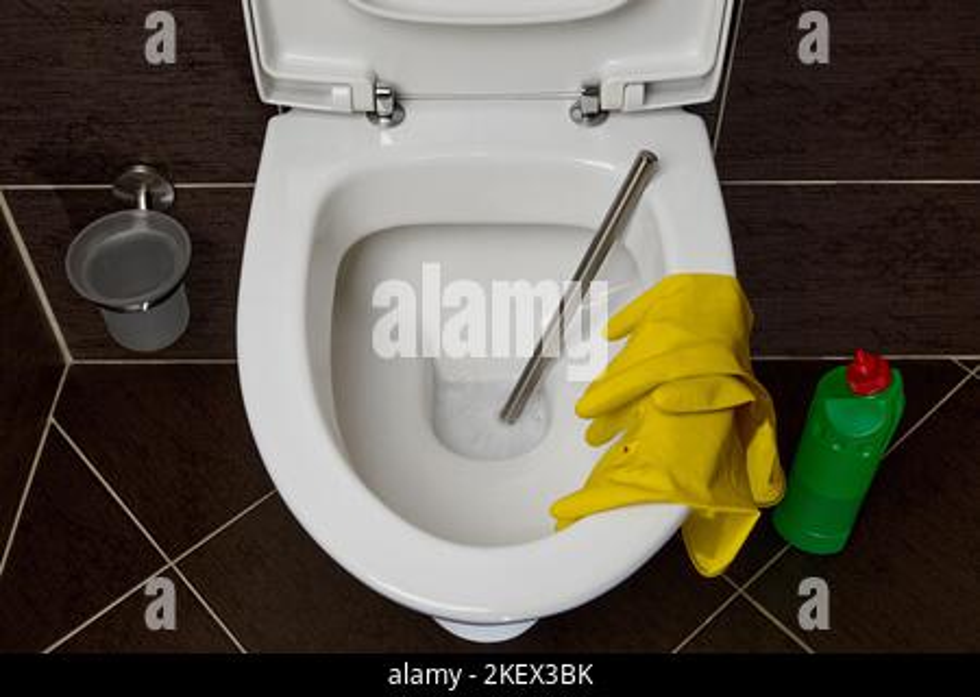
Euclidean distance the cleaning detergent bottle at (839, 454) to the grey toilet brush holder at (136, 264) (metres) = 0.64
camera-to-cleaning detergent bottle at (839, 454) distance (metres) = 1.63
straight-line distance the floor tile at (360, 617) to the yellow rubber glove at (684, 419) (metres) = 0.49
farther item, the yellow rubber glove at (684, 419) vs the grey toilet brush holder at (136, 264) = grey toilet brush holder
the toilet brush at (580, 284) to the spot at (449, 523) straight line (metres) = 0.22
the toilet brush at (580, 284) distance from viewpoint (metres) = 1.51
